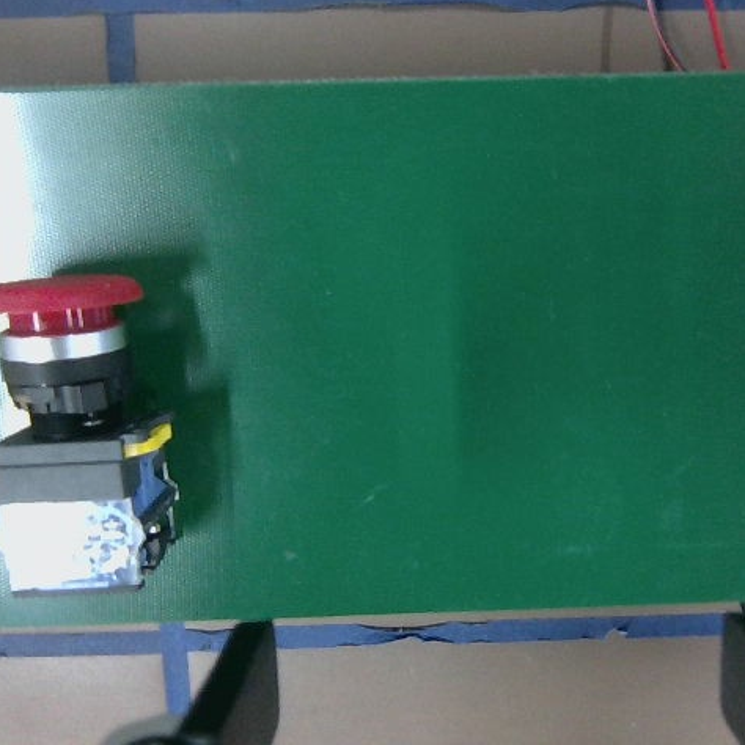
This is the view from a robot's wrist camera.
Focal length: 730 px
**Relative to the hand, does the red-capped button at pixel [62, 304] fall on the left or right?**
Left for the red-capped button at pixel [62, 304].

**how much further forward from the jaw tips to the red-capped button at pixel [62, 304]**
Roughly 2.5 centimeters ahead of the tips.

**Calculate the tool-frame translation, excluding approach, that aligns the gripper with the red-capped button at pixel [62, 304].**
Go 10.4 centimeters left and 7.1 centimeters up.

